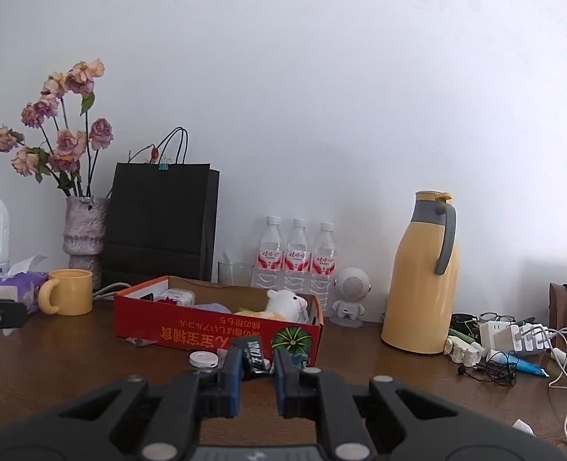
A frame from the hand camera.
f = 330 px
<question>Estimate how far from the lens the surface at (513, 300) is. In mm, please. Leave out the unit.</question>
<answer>785</answer>
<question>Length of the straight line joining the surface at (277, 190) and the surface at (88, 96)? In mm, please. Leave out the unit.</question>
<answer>499</answer>
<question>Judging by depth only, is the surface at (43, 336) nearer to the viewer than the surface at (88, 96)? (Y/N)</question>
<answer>Y</answer>
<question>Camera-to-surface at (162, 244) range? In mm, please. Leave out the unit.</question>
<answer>706</answer>
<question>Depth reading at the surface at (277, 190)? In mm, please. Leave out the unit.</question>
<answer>812</answer>
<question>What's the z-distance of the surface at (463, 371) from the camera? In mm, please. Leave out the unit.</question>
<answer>468</answer>
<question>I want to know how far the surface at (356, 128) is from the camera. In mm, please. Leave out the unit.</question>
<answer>809</answer>
